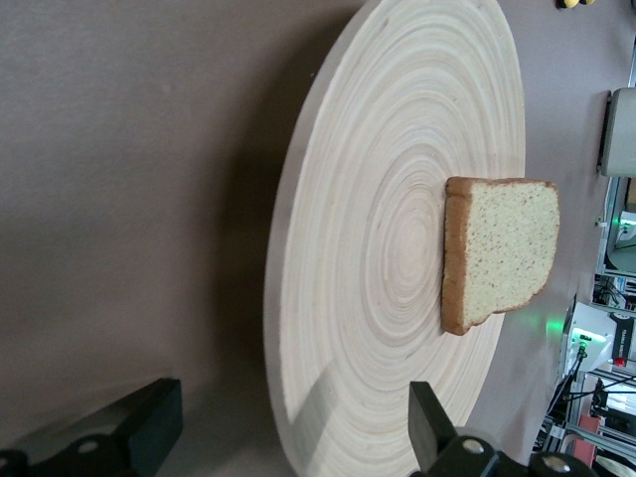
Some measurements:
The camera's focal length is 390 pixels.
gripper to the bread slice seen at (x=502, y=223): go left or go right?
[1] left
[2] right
2
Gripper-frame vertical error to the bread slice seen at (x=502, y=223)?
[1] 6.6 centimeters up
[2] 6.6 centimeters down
1
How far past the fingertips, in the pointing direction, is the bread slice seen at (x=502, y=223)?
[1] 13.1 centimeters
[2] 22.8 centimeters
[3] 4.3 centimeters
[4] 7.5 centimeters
1
